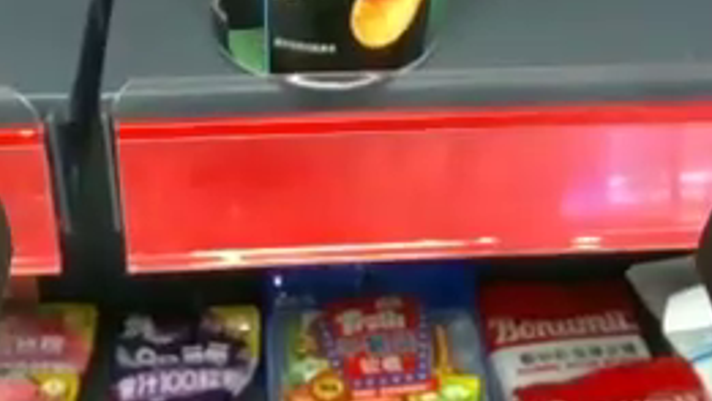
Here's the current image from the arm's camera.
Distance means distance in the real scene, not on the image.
### Can you measure pixel (143, 197) to pixel (301, 129)? Roughly is fine. Write numbers in words.
Four centimetres

### Compute the depth of pixel (121, 132) in camera coordinates. Roughly is fine. Write numbers in words.
Twenty-three centimetres

### Let me know the depth of pixel (121, 137). Roughly is fine. Write numbers in words.
Twenty-three centimetres

